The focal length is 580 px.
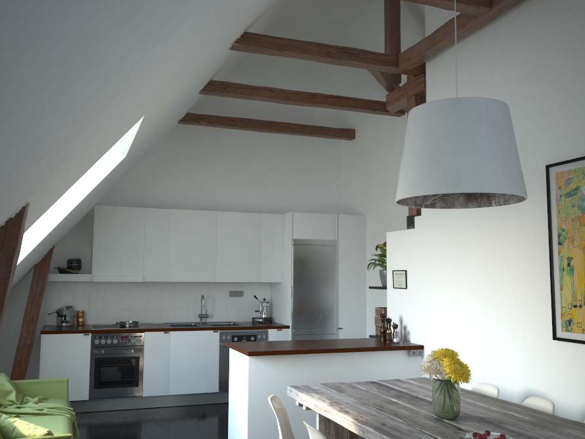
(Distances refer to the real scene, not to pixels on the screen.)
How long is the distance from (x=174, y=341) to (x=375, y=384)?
134 inches

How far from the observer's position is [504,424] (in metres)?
3.02

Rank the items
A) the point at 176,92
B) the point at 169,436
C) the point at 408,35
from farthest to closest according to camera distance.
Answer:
the point at 408,35
the point at 169,436
the point at 176,92

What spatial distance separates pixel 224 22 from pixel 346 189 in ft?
17.1

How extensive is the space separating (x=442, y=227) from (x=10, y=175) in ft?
13.0

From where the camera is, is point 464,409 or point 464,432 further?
point 464,409

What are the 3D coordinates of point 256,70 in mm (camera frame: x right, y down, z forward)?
(-513, -2132, 8342)

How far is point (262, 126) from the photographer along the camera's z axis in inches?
308

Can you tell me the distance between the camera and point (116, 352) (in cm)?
659

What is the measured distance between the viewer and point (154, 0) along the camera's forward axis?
67.7 inches

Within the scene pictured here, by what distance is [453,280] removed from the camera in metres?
5.00

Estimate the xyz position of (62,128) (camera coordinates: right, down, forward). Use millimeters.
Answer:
(-818, -322, 2063)

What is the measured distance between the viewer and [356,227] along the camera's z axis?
7844 millimetres

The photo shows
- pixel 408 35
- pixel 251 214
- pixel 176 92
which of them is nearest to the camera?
pixel 176 92

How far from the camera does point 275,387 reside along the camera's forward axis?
16.1ft

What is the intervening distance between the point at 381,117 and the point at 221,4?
5.05 meters

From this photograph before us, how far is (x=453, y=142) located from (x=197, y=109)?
5.55 metres

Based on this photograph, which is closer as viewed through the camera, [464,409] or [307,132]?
[464,409]

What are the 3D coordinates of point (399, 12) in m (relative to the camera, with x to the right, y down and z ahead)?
(1.16, -2.23, 6.33)

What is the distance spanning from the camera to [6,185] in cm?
204

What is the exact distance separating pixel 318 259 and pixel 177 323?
2.02 metres

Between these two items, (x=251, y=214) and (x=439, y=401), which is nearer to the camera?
(x=439, y=401)

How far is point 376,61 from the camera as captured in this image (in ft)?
17.8
